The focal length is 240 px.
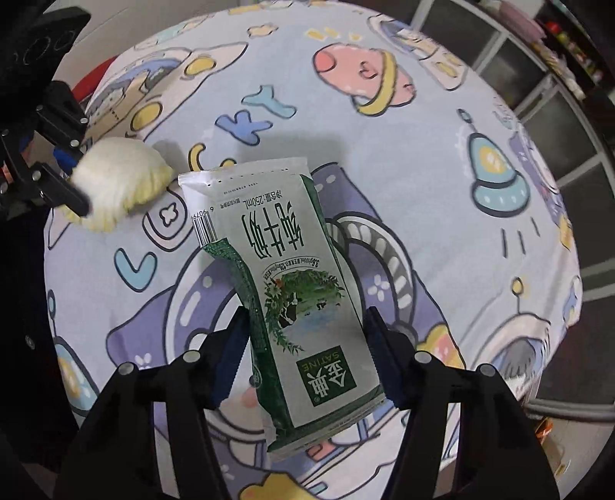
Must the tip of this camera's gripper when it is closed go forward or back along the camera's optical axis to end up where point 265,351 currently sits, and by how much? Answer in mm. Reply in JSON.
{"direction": "back", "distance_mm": 25}

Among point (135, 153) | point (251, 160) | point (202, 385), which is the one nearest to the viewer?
point (202, 385)

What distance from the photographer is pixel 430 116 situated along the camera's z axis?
232 mm

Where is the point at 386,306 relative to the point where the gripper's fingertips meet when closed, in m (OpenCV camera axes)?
(0.060, 0.007, 0.043)

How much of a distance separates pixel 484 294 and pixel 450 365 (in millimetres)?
79

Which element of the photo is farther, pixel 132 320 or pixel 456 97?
pixel 456 97

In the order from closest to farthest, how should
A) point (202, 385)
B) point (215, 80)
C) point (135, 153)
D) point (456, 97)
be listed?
point (202, 385) < point (135, 153) < point (215, 80) < point (456, 97)

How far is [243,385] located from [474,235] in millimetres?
251

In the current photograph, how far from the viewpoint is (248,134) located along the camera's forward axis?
194mm

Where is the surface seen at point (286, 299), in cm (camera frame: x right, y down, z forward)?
(-1.1, 2.5, 11.5)

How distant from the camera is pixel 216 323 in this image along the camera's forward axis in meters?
0.156

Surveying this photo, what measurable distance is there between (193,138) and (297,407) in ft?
0.752

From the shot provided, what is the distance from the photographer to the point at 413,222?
19.2cm

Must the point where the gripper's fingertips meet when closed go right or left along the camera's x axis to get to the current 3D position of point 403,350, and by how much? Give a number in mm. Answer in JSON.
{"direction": "right", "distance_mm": 36}

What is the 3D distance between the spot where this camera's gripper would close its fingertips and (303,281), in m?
0.023

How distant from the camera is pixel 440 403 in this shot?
0.165ft

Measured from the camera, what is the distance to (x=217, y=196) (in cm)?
12.0

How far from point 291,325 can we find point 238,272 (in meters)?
0.037

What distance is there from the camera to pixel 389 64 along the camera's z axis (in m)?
0.255

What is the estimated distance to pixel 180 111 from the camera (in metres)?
0.196

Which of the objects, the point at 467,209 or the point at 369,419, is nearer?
the point at 369,419

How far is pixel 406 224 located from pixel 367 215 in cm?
3.7

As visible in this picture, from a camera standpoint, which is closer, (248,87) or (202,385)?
(202,385)

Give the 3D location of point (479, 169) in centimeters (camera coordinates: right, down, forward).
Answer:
(21.2, -10.0, 22.2)

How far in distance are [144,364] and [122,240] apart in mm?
104

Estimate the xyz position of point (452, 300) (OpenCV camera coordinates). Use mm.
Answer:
(129, 44, 179)

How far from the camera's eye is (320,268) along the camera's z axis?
12.4 cm
